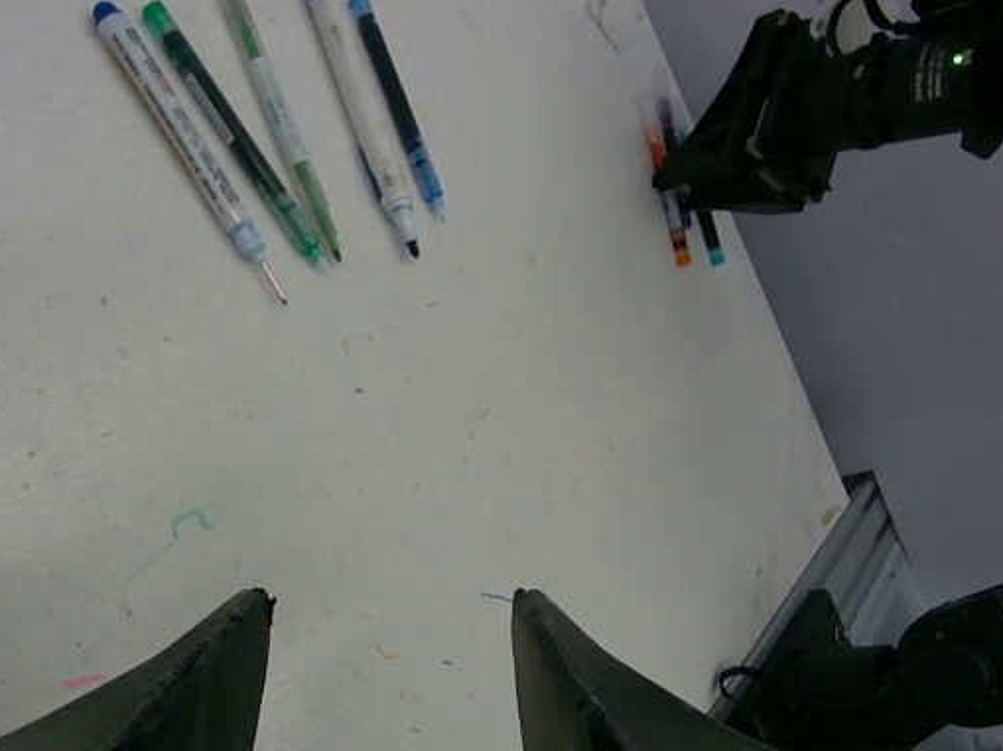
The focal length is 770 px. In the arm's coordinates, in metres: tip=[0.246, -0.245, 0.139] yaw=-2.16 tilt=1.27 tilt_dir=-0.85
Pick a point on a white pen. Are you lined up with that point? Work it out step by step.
White pen: pixel (337, 32)
Where the gripper would land if lowered straight down: (153, 655)
Offset right in the picture ≈ 0.046 m
Offset up in the picture ≈ 0.286 m
Picture right, in the arm's axes = (cos(yaw), sin(yaw)) = (cos(-2.16), sin(-2.16)) = (-0.556, -0.831)
Picture up, in the arm's axes = (-sin(yaw), cos(yaw)) = (0.831, -0.556)
Move = offset right × picture right + offset up × picture up = 0.046 × (-0.556, -0.831) + 0.286 × (0.831, -0.556) = (0.212, -0.197) m
Target = tip + move = (0.246, -0.245) + (0.212, -0.197) = (0.458, -0.442) m
Length of the move = √(0.212² + (-0.197)²) = 0.289 m
Lined up (within 0.02 m)? 0.289 ≥ 0.02, so no
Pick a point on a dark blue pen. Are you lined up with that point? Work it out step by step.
Dark blue pen: pixel (424, 156)
Where the gripper would land if lowered straight down: (153, 655)
Offset right in the picture ≈ 0.102 m
Offset up in the picture ≈ 0.250 m
Picture right, in the arm's axes = (cos(yaw), sin(yaw)) = (cos(-2.16), sin(-2.16)) = (-0.556, -0.831)
Picture up, in the arm's axes = (-sin(yaw), cos(yaw)) = (0.831, -0.556)
Move = offset right × picture right + offset up × picture up = 0.102 × (-0.556, -0.831) + 0.250 × (0.831, -0.556) = (0.151, -0.224) m
Target = tip + move = (0.246, -0.245) + (0.151, -0.224) = (0.397, -0.469) m
Length of the move = √(0.151² + (-0.224)²) = 0.270 m
Lined up (within 0.02 m)? 0.270 ≥ 0.02, so no
